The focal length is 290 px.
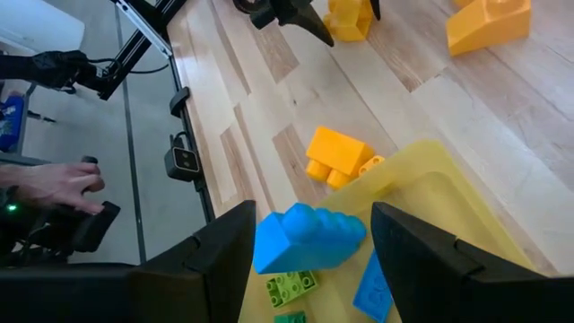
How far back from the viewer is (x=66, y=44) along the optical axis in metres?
3.672

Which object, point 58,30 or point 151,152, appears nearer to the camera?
point 151,152

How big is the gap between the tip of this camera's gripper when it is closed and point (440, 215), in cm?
21.4

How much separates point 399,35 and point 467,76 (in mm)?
97

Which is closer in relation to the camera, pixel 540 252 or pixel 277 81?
pixel 540 252

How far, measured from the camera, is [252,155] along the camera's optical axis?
0.436 metres

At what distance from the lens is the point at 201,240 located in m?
0.073

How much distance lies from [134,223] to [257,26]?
2.222 metres

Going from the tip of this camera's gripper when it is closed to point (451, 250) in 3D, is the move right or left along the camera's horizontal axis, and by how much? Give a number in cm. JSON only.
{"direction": "right", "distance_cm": 2.8}

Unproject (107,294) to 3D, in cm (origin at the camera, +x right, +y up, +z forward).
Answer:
(-2.2, -1.6, 3.6)

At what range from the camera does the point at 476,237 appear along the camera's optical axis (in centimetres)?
25.4

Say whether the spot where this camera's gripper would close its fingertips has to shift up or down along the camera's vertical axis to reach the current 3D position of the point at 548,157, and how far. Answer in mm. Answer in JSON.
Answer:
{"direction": "up", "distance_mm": 23}

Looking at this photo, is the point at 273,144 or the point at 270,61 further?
the point at 270,61

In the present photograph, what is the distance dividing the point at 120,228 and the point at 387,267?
2.589m

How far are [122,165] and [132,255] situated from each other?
32.13 inches

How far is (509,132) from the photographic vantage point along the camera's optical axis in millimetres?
259

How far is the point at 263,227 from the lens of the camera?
0.227 m

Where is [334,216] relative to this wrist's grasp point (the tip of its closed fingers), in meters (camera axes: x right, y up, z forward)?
(0.032, -0.029, 0.153)

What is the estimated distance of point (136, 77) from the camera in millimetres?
2780

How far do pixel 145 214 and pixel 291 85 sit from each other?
6.693 ft

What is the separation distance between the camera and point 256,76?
18.65 inches

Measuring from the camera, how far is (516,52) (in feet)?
0.888

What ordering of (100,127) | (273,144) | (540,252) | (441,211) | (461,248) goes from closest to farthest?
(461,248) < (540,252) < (441,211) < (273,144) < (100,127)

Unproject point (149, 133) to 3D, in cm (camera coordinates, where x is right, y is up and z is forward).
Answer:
(-112.8, 24.5, 237.0)

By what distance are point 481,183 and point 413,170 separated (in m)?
0.058

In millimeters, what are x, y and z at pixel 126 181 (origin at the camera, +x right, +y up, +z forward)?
(-1333, -150, 2395)

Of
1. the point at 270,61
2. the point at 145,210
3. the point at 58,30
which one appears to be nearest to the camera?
the point at 270,61
